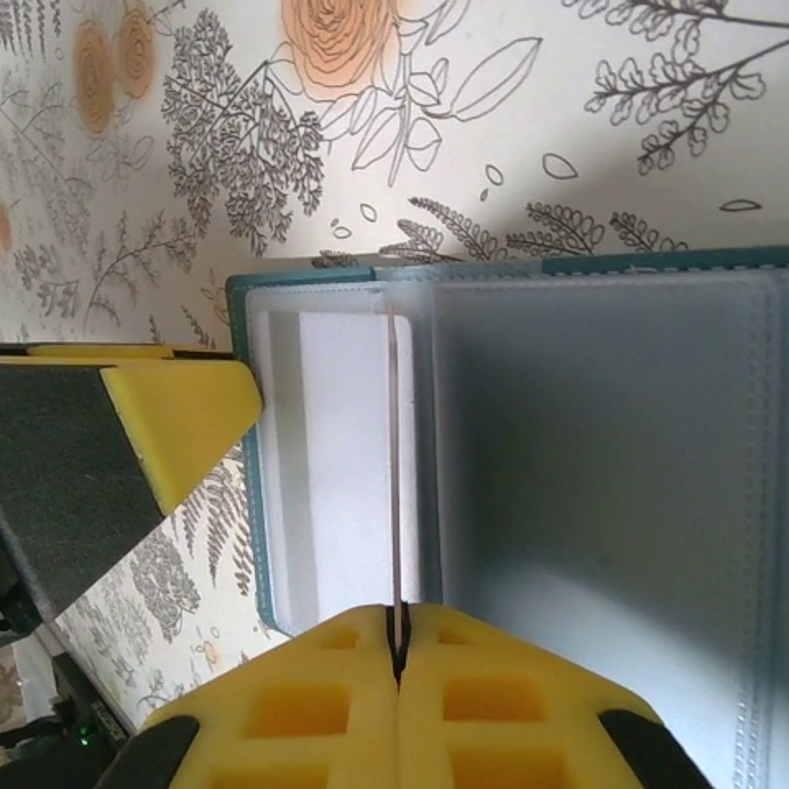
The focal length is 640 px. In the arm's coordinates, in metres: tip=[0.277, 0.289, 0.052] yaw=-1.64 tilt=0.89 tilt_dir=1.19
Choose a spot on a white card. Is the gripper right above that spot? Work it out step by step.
White card: pixel (344, 461)
Spot straight below the gripper: (543, 564)
Error right in the picture ≈ -0.054 m
Error up in the picture ≈ 0.008 m
Picture right, in the arm's axes = (cos(yaw), sin(yaw)) = (cos(-1.64), sin(-1.64)) = (-0.069, -0.998)
Picture up, in the arm's axes = (-sin(yaw), cos(yaw)) = (0.998, -0.069)
Move = error right × picture right + error up × picture up = -0.054 × (-0.069, -0.998) + 0.008 × (0.998, -0.069) = (0.012, 0.053) m
New position = tip + move = (0.277, 0.289) + (0.012, 0.053) = (0.289, 0.342) m
Distance to move = √(0.012² + 0.053²) = 0.054 m
Lined up (within 0.02 m)? 0.054 ≥ 0.02, so no
